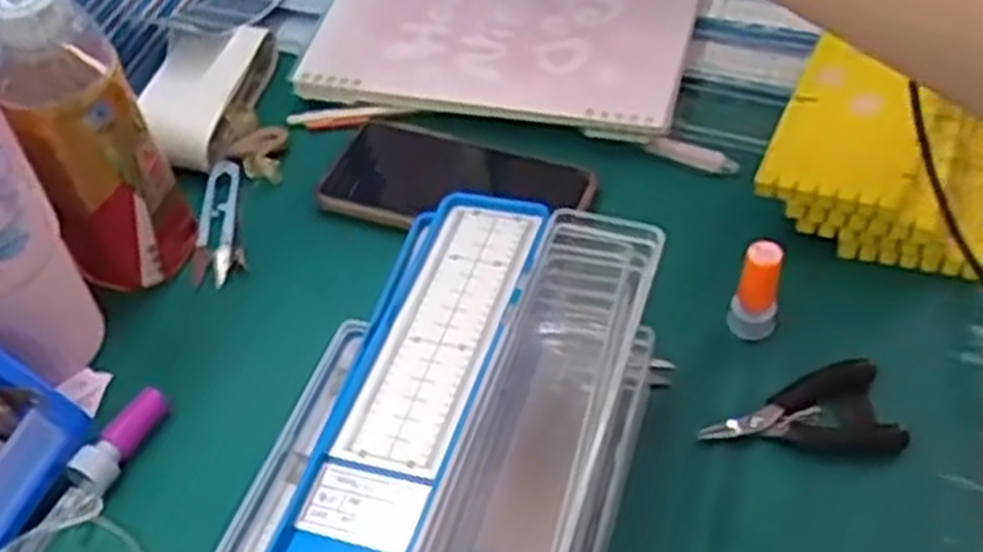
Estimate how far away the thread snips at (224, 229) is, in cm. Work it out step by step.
Endpoints: (231, 160), (215, 288)
Actual size ≈ 8.0 cm
Size in pixels = √((231 − 215)² + (288 − 160)²) = 129 px
Focal length ≈ 1030 px
Depth = focal length × actual size / size in pixels = 1030 × 8.0 / 129 = 63.9 cm
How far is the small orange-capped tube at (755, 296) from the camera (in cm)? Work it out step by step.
Endpoints: (764, 239), (748, 341)
Actual size ≈ 5.4 cm
Size in pixels = √((764 − 748)² + (341 − 239)²) = 103 px
Depth = focal length × actual size / size in pixels = 1030 × 5.4 / 103 = 54.0 cm
